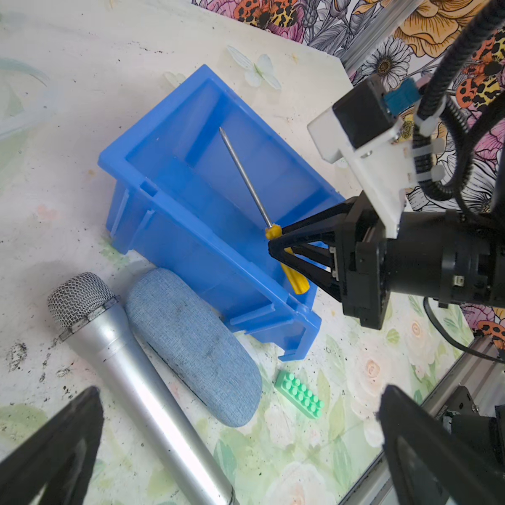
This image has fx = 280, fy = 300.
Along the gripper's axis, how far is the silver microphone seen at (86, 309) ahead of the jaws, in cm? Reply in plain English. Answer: The fingertips would draw even with the silver microphone seen at (86, 309) after a forward move of 11 cm.
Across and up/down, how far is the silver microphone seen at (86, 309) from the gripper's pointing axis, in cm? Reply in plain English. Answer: In the gripper's frame, pointing the fingers straight at the silver microphone seen at (86, 309) calls for a shift of 12 cm left and 5 cm down.
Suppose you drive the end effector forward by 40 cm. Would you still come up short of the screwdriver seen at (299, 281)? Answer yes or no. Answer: No
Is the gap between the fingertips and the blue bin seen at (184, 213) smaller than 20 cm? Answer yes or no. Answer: Yes
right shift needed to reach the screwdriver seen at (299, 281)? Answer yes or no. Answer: Yes
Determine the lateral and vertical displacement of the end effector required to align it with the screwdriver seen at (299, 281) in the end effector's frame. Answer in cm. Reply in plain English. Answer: To line the gripper up with the screwdriver seen at (299, 281) in its own frame, it should move 6 cm right and 7 cm down.
